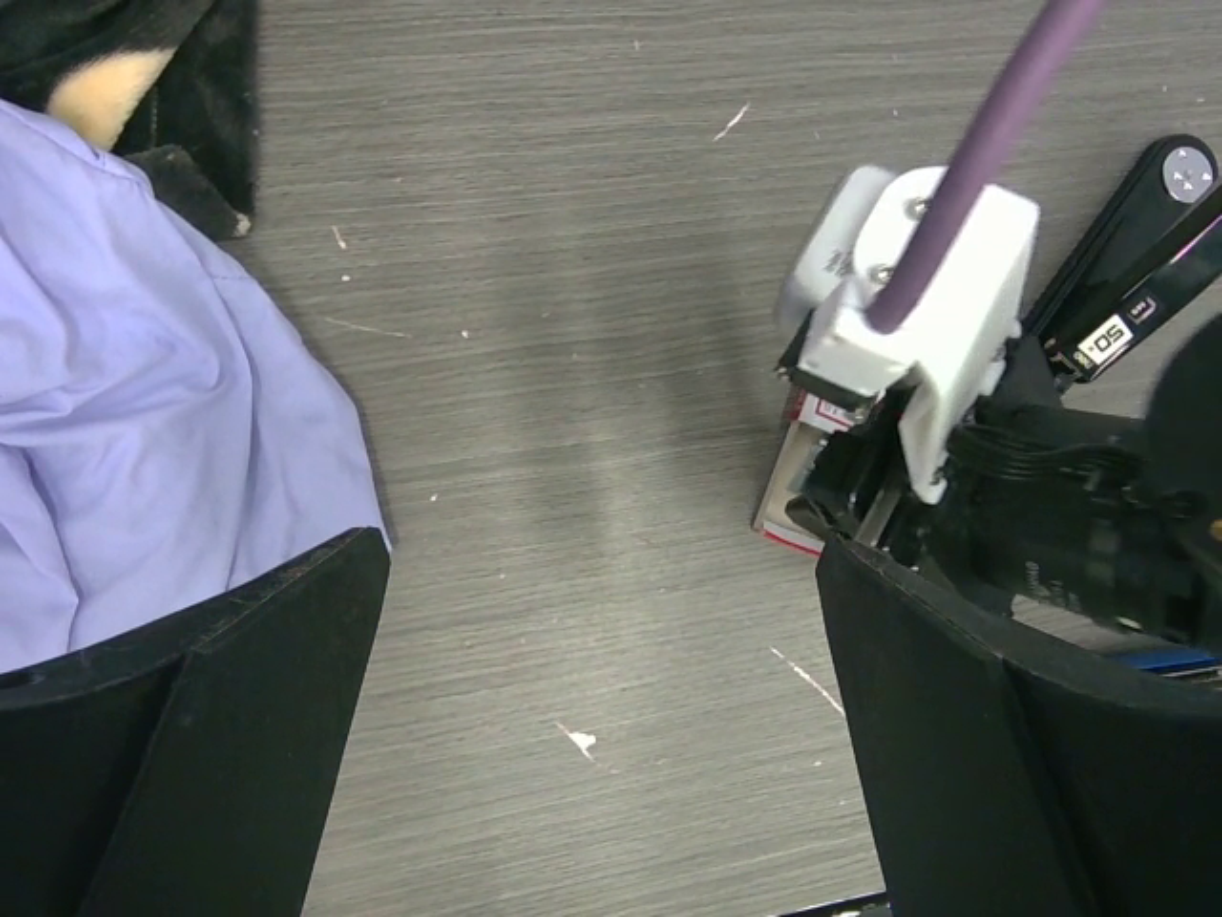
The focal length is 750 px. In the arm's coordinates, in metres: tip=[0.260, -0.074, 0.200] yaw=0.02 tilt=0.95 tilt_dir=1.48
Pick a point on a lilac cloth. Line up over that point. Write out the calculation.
Lilac cloth: pixel (184, 449)
Where the gripper would land: (540, 522)
Offset right in the image ~ -0.135 m
Offset up in the image ~ 0.028 m
Image right, in the arm's axes = (cos(yaw), sin(yaw)) = (cos(0.02), sin(0.02)) = (1.000, 0.020)
Image up, in the arm's axes = (-sin(yaw), cos(yaw)) = (-0.020, 1.000)
Move = offset right * image right + offset up * image up = -0.135 * (1.000, 0.020) + 0.028 * (-0.020, 1.000) = (-0.136, 0.025) m
Target = tip + move = (0.260, -0.074) + (-0.136, 0.025) = (0.124, -0.049) m
Length of the move = sqrt((-0.136)**2 + 0.025**2) = 0.138 m
Already lined up (within 0.02 m)? 0.138 >= 0.02, so no
